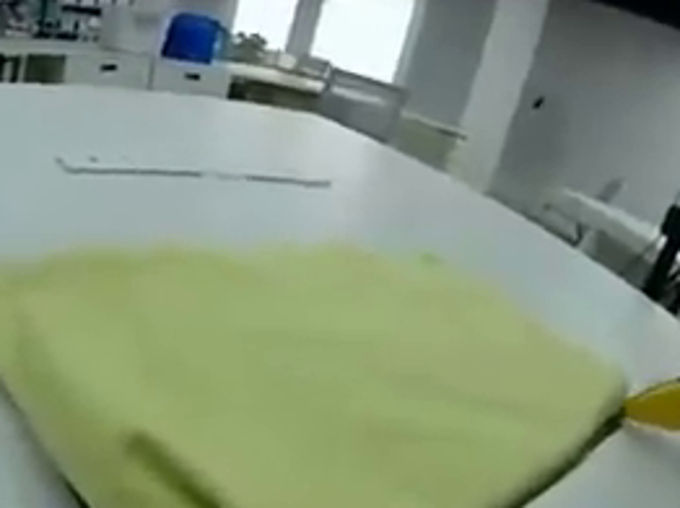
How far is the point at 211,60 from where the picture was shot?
262.9cm

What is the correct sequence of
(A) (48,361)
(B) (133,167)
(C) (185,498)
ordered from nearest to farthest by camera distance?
1. (C) (185,498)
2. (A) (48,361)
3. (B) (133,167)

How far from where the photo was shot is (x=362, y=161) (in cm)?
86.2

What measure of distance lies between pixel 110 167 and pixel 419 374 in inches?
13.29

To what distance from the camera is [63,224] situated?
32.3 centimetres

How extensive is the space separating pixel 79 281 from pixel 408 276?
0.768 feet

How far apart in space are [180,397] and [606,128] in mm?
5382

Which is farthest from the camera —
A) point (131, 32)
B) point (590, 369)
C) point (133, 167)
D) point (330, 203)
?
point (131, 32)

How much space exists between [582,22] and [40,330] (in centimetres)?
582.8

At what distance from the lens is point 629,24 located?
4488mm

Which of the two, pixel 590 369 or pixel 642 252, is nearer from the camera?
pixel 590 369

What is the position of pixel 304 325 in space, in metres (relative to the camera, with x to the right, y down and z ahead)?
(-0.018, 0.036, 0.277)

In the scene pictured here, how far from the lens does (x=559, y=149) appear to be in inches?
198.22

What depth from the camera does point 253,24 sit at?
7174 millimetres

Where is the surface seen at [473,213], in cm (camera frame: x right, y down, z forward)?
(19.0, -6.2, 76.9)

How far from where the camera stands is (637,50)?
446.1 cm

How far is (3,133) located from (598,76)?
5.377 metres

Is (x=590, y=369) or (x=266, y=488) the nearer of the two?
(x=266, y=488)

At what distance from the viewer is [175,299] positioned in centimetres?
25.8

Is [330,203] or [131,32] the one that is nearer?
[330,203]

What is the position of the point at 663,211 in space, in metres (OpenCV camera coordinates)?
(2.917, -0.553, 4.352)

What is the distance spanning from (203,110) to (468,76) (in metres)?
3.809

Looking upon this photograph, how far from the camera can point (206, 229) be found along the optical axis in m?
0.380
